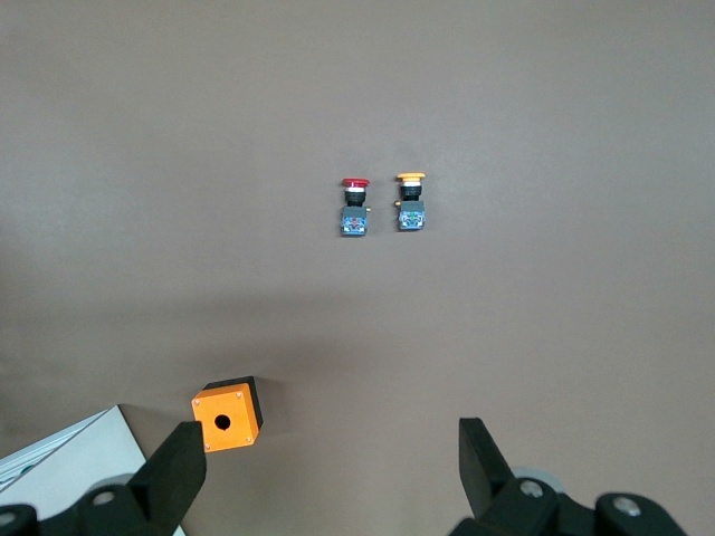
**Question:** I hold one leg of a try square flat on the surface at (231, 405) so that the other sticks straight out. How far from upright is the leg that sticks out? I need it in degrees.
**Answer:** 2 deg.

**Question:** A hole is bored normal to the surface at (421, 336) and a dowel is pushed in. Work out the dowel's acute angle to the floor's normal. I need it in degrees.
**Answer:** 0 deg.

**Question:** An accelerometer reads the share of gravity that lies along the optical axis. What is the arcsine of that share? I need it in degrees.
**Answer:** 84 deg.

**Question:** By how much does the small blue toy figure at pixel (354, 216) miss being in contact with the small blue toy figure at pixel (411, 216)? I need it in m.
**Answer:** 0.04 meters.

